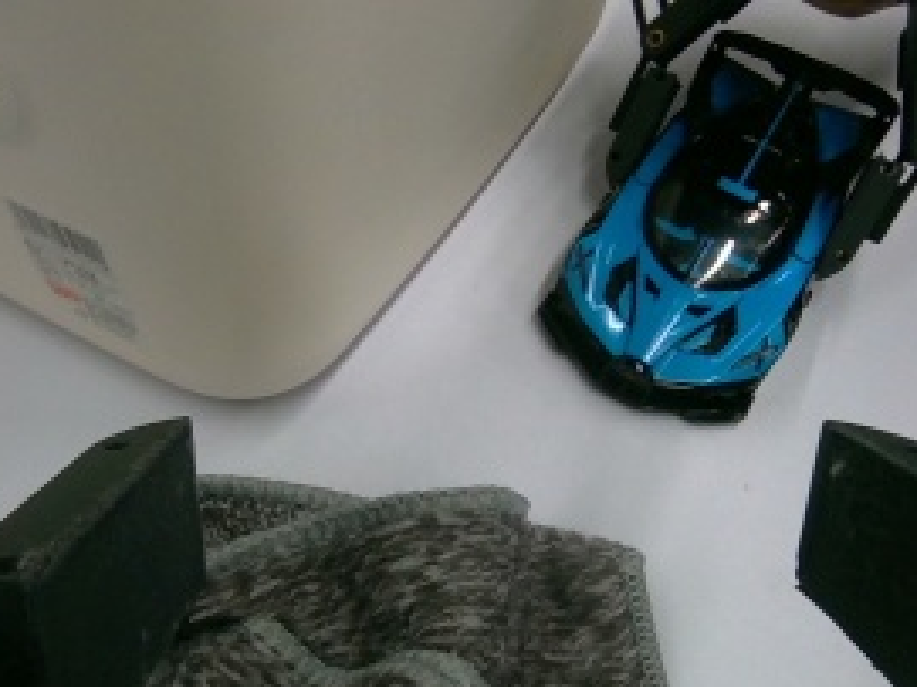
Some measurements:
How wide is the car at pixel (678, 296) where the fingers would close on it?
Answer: roughly 6.3 cm
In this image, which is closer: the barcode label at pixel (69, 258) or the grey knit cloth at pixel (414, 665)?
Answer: the grey knit cloth
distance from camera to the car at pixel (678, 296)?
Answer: roughly 21.1 cm
